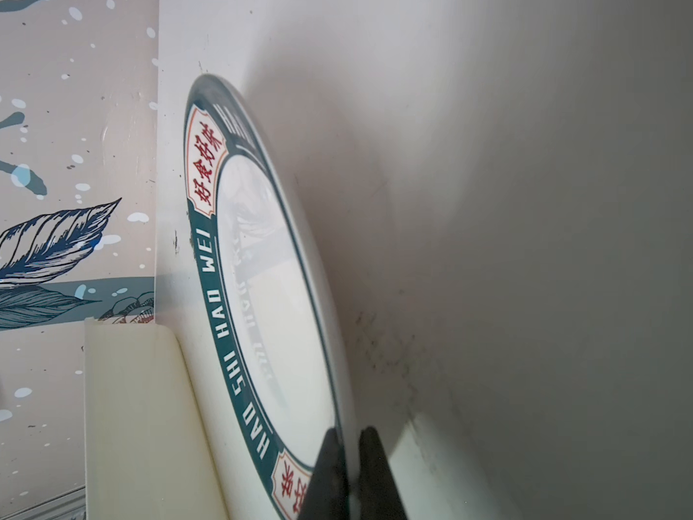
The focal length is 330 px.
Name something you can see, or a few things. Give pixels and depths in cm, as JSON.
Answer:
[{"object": "lettered plate", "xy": [209, 271], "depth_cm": 21.7}]

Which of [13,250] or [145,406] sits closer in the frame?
[145,406]

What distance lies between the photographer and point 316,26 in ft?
0.404

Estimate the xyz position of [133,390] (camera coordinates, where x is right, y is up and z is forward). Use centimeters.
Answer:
(-20.6, -11.8, 32.2)

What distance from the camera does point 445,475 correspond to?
9.2 cm

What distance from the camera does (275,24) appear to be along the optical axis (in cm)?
15.2

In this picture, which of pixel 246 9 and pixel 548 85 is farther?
pixel 246 9

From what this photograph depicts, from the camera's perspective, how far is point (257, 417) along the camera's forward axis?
0.188 metres

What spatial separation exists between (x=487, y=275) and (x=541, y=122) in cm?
3.2

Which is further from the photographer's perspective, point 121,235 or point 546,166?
point 121,235

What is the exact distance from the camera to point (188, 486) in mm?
278

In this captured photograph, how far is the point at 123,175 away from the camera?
46.6 cm

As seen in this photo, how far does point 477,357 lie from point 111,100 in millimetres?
506

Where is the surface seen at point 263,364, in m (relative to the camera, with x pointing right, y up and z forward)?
(-0.045, -0.053, 0.180)

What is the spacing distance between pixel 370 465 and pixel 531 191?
0.067m

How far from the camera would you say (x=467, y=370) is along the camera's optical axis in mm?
83

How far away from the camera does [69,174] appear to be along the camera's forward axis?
17.21 inches

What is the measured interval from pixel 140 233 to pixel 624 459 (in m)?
0.605
